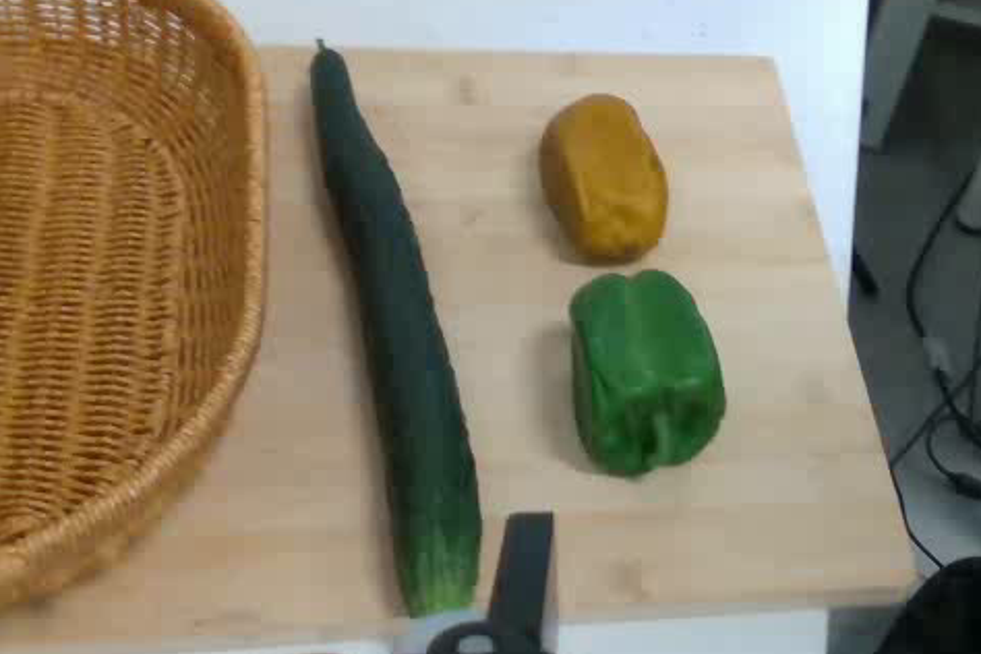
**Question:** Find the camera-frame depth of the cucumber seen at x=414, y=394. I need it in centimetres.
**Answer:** 54.9 centimetres.

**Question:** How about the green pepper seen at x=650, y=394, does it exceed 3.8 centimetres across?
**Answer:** Yes.

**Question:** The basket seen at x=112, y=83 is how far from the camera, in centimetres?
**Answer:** 66.1 centimetres.

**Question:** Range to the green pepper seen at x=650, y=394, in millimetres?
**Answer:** 541 millimetres.

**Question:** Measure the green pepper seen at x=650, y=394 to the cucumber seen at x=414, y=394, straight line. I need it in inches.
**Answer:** 4.1 inches.

